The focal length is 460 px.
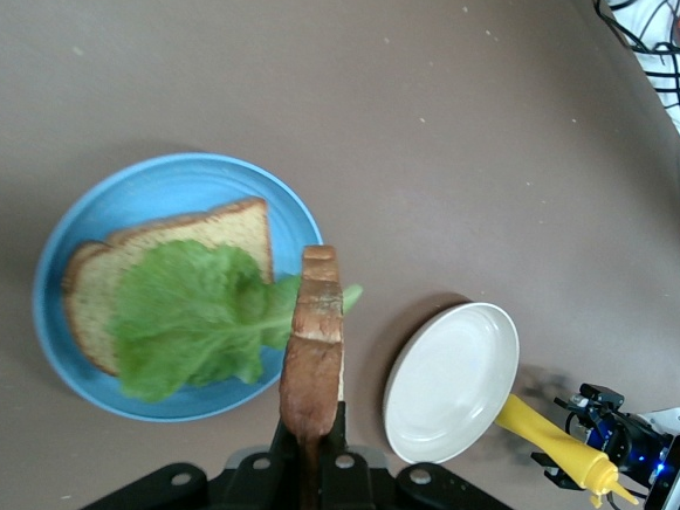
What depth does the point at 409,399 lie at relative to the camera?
1.649 ft

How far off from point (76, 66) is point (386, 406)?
0.39m

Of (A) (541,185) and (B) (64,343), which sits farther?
(A) (541,185)

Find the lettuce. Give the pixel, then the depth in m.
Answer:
(192, 310), 0.307 m

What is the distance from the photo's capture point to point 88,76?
27.2 centimetres

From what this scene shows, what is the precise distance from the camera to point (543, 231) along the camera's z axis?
55.1 cm

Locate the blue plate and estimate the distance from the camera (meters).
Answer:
[141, 172], 0.283 meters

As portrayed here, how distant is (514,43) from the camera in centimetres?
44.1

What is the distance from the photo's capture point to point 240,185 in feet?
1.08

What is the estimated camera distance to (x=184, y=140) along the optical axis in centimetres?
31.2

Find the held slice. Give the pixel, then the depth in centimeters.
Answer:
[313, 339], 14.3 centimeters

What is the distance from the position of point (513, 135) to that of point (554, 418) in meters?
0.47

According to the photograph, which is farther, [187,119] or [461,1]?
[461,1]

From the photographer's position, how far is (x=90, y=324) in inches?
11.60

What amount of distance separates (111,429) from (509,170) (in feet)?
1.47

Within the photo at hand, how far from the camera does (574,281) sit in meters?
0.62

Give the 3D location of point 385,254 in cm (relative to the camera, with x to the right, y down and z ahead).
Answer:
(4.4, -0.1, 43.3)

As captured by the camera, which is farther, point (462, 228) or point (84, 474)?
point (462, 228)

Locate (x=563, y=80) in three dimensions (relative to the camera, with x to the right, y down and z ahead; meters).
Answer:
(0.245, -0.192, 0.493)

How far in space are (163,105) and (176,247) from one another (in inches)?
3.69
